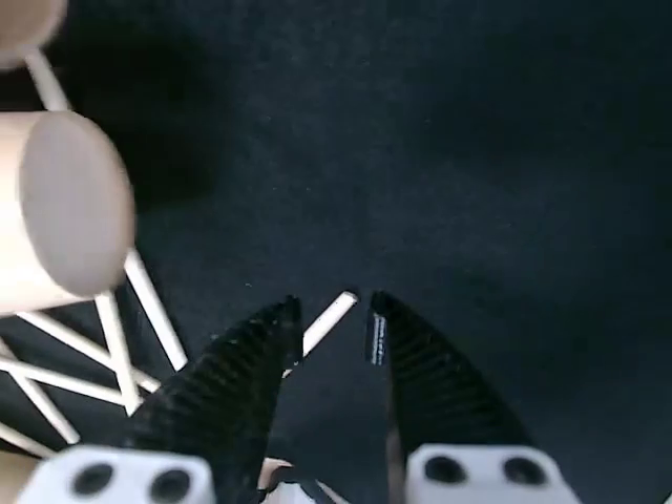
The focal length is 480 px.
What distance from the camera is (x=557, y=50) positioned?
132 mm

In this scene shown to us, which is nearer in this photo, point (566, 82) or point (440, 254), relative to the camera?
point (566, 82)

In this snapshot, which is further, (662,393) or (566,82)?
(662,393)

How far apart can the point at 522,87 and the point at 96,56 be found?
0.129m

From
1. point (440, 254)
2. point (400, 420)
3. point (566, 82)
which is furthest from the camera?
point (440, 254)

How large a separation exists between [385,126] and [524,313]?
0.305 ft

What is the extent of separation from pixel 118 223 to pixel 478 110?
0.379ft

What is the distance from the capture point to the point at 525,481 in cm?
7.6

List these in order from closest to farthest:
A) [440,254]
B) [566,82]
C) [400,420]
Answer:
1. [400,420]
2. [566,82]
3. [440,254]

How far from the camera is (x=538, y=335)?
0.626 ft

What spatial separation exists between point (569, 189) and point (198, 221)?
5.06 inches

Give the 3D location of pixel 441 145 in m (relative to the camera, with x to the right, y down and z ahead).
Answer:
(0.035, -0.032, 0.151)

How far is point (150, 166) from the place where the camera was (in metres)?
0.167

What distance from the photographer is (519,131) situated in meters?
0.146

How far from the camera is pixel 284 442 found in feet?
0.804

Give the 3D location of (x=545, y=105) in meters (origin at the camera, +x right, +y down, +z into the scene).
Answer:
(0.063, -0.041, 0.141)

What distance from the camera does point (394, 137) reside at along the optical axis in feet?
0.497

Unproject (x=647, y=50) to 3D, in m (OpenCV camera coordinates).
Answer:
(0.087, -0.053, 0.130)

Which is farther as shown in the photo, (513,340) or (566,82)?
(513,340)

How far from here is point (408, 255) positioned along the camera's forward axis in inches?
6.96

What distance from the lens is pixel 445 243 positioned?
0.172m

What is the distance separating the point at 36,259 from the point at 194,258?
0.073 m

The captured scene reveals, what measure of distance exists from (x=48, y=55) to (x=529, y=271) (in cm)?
17.6
